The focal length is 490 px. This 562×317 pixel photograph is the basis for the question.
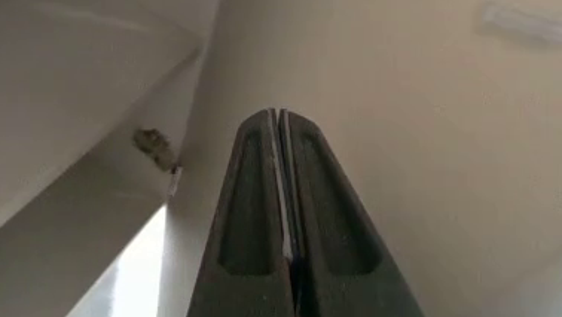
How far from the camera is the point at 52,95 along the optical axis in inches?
14.20

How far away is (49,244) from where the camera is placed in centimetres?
55.2

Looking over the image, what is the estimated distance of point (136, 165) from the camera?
638 mm

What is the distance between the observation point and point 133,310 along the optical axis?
702 mm

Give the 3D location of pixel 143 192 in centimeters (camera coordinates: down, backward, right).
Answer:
(4.7, -65.3, -19.0)

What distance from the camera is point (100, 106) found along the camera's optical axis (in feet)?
1.22

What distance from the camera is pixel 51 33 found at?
16.09 inches

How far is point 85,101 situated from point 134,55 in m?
0.08

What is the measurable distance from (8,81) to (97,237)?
28.1 cm

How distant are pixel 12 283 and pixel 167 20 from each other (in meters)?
0.33

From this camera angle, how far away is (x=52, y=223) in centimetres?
57.0

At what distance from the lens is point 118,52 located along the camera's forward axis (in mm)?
422

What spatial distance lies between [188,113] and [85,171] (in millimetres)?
187

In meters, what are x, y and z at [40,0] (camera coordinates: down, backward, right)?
(-0.148, -0.434, -0.226)

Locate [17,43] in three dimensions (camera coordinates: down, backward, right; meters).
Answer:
(-0.096, -0.385, -0.221)

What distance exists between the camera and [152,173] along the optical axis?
2.080ft

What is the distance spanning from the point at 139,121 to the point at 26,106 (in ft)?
0.80
